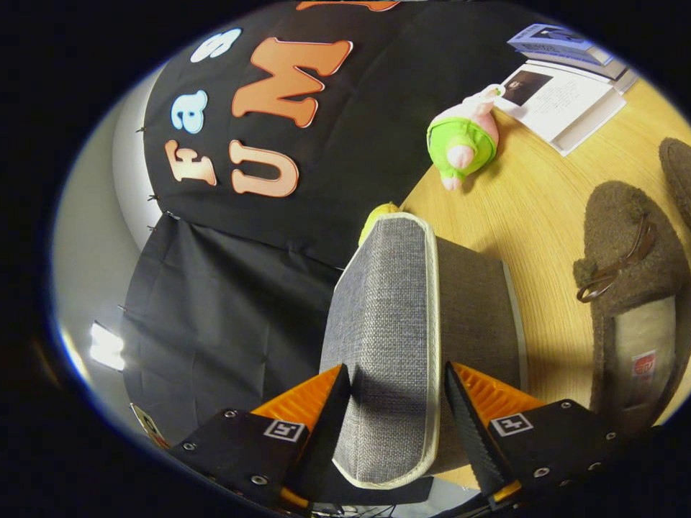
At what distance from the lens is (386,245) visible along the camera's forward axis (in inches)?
7.30

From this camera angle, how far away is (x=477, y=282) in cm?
20.6

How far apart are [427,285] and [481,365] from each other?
3.90 inches

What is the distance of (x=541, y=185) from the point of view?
0.681 ft

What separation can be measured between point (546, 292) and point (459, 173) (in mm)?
255

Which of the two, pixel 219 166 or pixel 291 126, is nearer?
pixel 291 126

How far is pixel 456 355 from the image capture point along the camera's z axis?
0.498ft

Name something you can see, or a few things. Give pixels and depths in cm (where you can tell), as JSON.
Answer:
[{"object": "box", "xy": [478, 317], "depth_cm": 18.1}, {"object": "shoes", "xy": [636, 288]}]

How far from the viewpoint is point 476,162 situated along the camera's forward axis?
29.8 centimetres

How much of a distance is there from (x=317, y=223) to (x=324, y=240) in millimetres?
133

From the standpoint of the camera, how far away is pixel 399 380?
4.76 inches

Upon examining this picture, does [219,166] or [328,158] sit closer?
[328,158]

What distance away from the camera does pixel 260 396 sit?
2.747ft

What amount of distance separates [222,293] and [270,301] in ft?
0.87

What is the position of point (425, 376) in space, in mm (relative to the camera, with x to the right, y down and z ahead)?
(44, 80, 117)

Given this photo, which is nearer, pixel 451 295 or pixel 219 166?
pixel 451 295

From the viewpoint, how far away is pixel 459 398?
8.8 cm

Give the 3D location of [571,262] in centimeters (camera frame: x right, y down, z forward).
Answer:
(21.6, 0.1, 15.1)
